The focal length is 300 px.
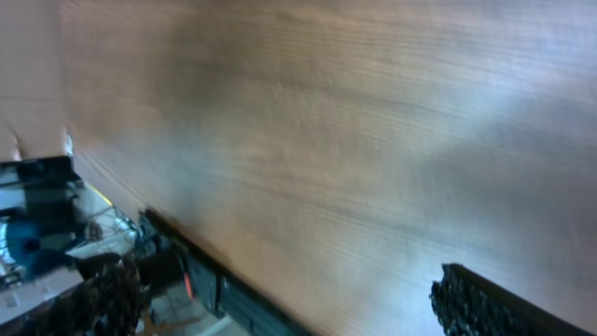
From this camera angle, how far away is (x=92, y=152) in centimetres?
73.6

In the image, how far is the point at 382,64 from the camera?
270 millimetres

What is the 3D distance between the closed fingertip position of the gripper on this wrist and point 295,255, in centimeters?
29.2

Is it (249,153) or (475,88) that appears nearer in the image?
(475,88)

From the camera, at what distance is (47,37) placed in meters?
0.717

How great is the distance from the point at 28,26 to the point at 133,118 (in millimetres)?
396

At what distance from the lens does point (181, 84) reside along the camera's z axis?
0.460 metres

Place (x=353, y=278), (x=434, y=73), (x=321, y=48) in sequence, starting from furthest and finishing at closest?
1. (x=353, y=278)
2. (x=321, y=48)
3. (x=434, y=73)

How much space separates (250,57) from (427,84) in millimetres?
210

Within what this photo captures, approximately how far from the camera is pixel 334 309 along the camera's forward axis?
1.165 ft

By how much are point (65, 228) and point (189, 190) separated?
281.6 centimetres

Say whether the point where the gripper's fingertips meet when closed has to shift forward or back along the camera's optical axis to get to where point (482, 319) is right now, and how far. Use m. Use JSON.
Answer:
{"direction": "back", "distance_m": 0.018}

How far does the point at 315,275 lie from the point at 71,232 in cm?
298.8

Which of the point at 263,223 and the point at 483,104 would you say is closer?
the point at 483,104

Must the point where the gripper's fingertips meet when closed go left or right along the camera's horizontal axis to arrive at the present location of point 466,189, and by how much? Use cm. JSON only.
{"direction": "right", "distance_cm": 14.0}

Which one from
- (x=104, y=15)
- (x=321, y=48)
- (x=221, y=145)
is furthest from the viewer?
(x=104, y=15)

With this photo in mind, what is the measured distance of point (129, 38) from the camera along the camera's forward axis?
53.2cm

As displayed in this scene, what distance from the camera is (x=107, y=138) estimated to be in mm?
662

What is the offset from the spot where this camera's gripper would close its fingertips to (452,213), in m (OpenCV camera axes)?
(0.133, 0.005, 0.161)

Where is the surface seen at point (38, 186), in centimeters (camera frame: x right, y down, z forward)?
(-236.9, 17.9, 276.1)

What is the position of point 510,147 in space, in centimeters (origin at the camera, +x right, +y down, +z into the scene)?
(16.0, -1.4, 22.3)

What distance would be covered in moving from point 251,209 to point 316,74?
0.659 ft

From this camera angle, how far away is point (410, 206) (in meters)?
0.277

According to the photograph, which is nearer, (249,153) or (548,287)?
(548,287)

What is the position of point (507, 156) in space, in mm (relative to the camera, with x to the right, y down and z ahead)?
(159, -8, 225)

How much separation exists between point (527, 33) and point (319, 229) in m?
0.253

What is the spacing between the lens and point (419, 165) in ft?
0.874
